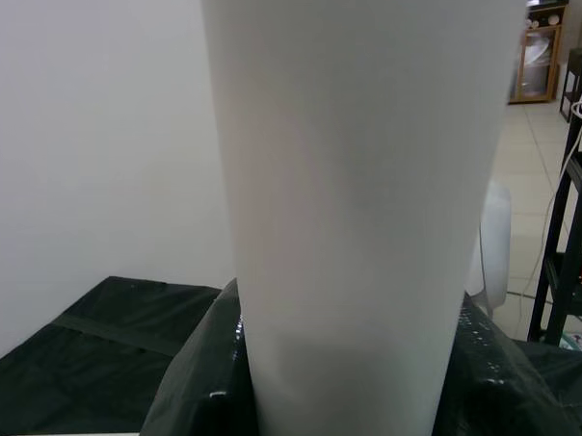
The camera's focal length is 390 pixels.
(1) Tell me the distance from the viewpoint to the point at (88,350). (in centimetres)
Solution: About 46 cm from the camera.
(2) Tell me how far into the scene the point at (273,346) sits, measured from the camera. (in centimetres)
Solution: I'd say 6 cm.
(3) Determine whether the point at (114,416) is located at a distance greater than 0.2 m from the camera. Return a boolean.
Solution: True
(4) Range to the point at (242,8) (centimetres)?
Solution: 5 cm or so.
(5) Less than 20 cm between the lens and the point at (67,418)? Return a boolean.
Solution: False
